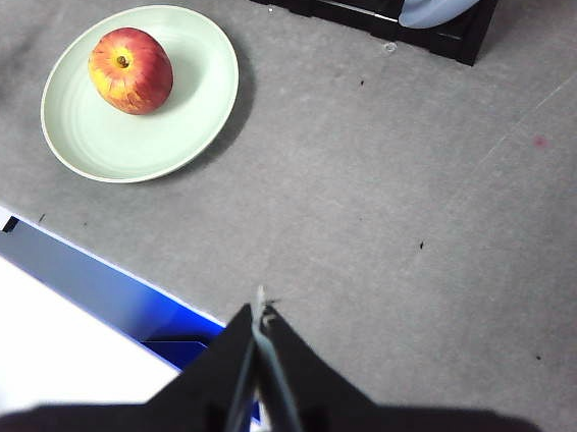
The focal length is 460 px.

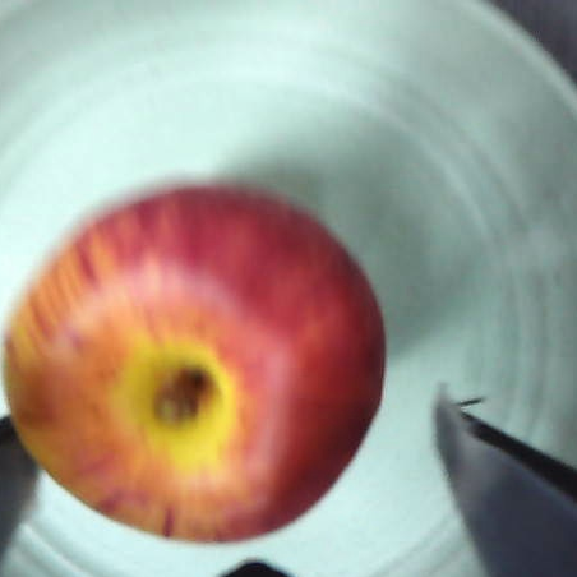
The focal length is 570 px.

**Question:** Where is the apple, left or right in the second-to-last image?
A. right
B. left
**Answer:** B

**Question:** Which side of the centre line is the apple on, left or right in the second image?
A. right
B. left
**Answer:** B

